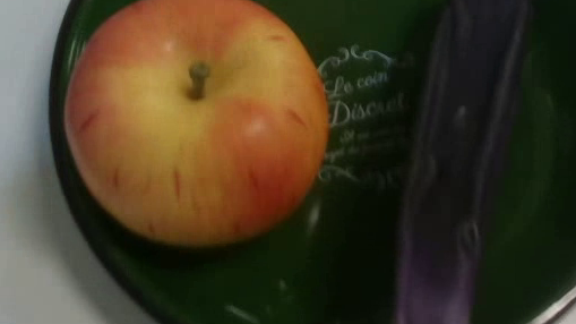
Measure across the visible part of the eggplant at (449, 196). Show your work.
True size ≈ 3.0 cm
Edge pixels: (405, 188), (491, 204)
Size in the image = √((491 − 405)² + (204 − 188)²) = 87 px
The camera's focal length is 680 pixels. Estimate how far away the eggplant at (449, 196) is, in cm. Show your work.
Depth = focal length × true size ÷ size in the image = 680 × 3.0 ÷ 87 = 23.4 cm
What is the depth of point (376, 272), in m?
0.265
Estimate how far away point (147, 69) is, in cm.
20.3
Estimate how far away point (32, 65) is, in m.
0.274
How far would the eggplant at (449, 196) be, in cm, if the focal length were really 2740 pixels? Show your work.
Depth = focal length × true size ÷ size in the image = 2740 × 3.0 ÷ 87 = 94.5 cm
